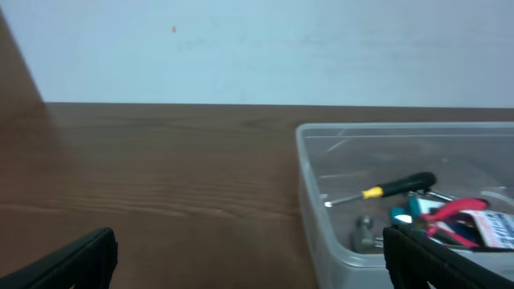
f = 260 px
Current distance from fingertips to the container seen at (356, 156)? Use a full sentence. From the fingertips, the distance to the container comes to 28.5 cm.
How far is it from the fingertips to the black-handled screwdriver? Use a full sentence. Distance from the claw tips to the black-handled screwdriver is estimated at 31.5 cm.
